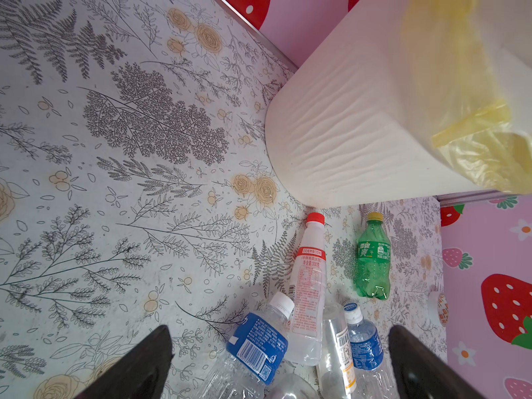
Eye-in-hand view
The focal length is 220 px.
Compared with 0.1 meters, is the blue label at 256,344 wider?
=> No
Relative to where the blue label is in the frame, is the red cap at 314,216 up or down?
=> Up
Looking from the yellow bag at 505,61 in the image, is the red cap at 314,216 up or down?
=> Down
Which way must the yellow bag at 505,61 move to reach the blue label, left or right?
=> Left
Compared with the yellow bag at 505,61, is the red cap at 314,216 on the right or the left in the picture?
=> Left
If the gripper picked up the yellow bag at 505,61, would it bring it closer to the camera or farther from the camera to place it at the blue label?
=> Farther
Answer farther or closer: relative to the camera, which way must the red cap at 314,216 move to reach the blue label?
=> Closer
